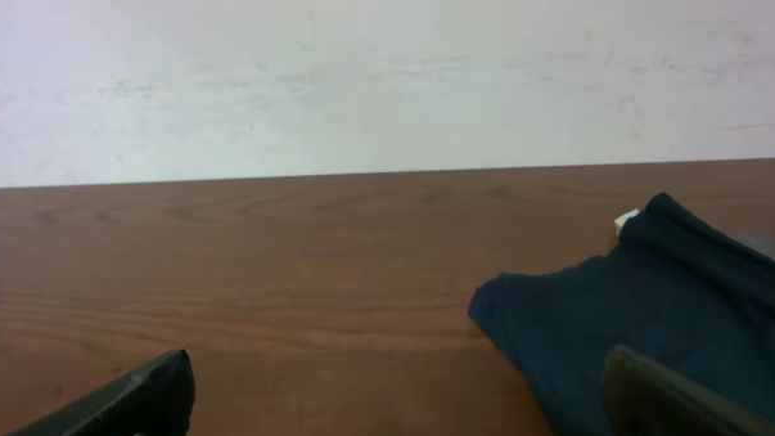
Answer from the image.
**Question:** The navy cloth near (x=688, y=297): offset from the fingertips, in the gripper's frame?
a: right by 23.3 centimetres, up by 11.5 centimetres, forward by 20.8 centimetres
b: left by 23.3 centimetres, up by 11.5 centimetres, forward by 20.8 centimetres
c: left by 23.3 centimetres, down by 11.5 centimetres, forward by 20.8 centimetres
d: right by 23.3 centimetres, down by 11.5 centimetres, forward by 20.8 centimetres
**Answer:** d

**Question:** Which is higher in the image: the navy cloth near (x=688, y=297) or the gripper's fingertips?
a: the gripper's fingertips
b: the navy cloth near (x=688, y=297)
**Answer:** b

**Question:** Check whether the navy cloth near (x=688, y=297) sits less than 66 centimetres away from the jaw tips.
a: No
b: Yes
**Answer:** b

